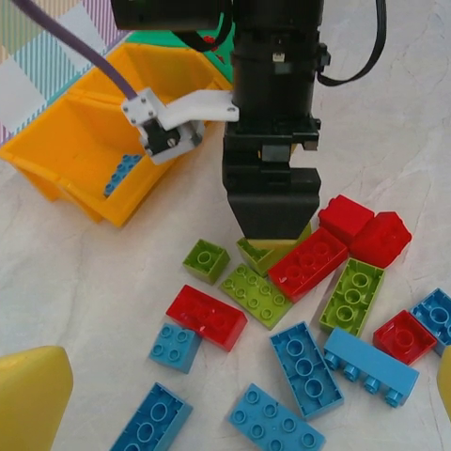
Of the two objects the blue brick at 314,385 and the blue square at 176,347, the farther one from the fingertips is the blue square.
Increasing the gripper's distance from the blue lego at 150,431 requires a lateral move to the right.
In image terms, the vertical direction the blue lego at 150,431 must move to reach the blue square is up.
